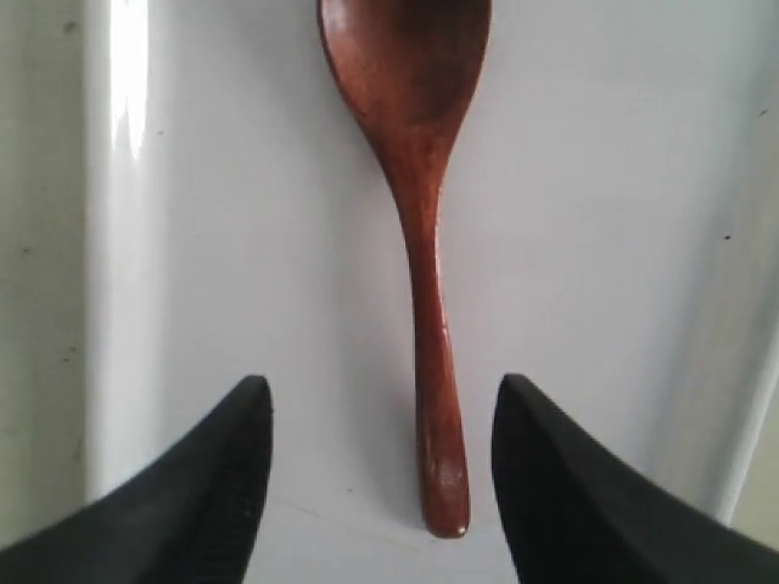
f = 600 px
### Measured directly from the gripper's fingertips, is the white tray at pixel column 247, row 246 more than 5 centimetres away? (Y/N)
Y.

### The white tray at pixel column 247, row 246 stays where it is. Does the wooden spoon at pixel column 404, row 57 need to be moved left or right to reach it?
Left.

### For reaching the white tray at pixel column 247, row 246, does the wooden spoon at pixel column 404, row 57 go up or down in the picture?
Down.

